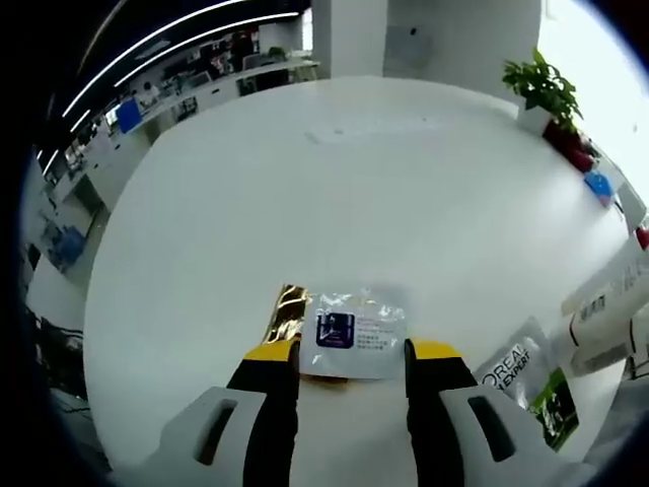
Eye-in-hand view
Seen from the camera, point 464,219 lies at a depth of 19.9cm.
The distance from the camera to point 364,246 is 17.9cm.
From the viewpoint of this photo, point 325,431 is 9.7cm away.
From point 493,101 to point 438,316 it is 132.2cm.
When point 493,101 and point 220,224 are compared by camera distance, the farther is point 493,101.
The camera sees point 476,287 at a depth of 15.5cm.
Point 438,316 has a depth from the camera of 14.2cm.
